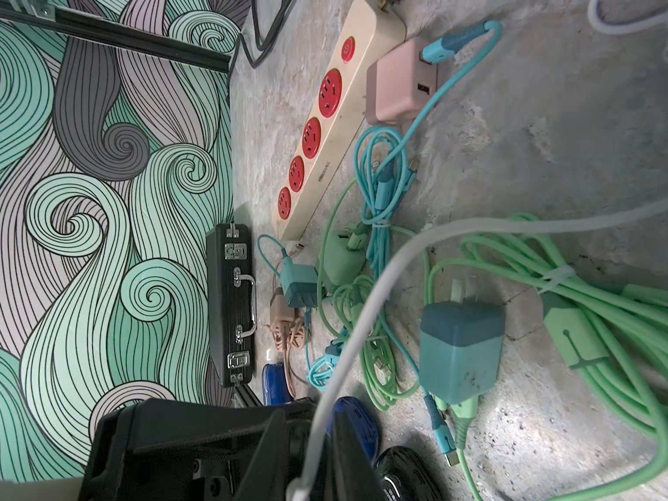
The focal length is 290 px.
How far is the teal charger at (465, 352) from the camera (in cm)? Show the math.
Physical span ≈ 4.2 cm
Edges: (420, 348), (500, 355)
Span in the image = sqrt((500 - 420)^2 + (355 - 348)^2) = 80 px
Distance = focal length * physical span / span in the image = 290 * 4.2 / 80 = 15.2 cm
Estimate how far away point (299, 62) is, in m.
0.381
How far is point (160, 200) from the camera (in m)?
0.705
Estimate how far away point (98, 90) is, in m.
0.651
